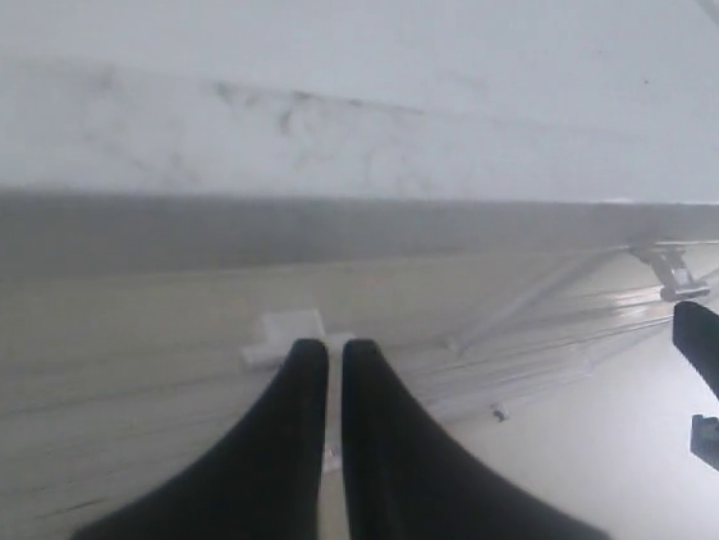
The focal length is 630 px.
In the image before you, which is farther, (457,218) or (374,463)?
(457,218)

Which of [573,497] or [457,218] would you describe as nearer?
[457,218]

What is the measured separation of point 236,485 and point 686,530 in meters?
0.468

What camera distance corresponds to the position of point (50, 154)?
0.218 ft

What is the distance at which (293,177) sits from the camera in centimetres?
8.2

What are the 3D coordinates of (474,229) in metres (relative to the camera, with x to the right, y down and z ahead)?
(0.020, -0.007, 0.112)

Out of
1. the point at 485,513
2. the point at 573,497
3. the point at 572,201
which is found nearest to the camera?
the point at 485,513

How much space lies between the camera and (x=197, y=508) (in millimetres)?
62

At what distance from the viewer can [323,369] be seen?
10.4 centimetres

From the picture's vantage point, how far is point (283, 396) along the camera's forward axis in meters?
0.092

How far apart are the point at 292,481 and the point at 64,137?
4.5 cm

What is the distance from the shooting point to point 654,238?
159mm

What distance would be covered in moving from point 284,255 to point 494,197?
0.037m

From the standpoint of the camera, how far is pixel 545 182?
116 millimetres

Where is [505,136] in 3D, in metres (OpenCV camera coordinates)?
(0.027, -0.025, 0.117)

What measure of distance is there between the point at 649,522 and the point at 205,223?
441 mm

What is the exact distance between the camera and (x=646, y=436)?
0.476 m

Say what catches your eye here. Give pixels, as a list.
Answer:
- white tab handle [280,330]
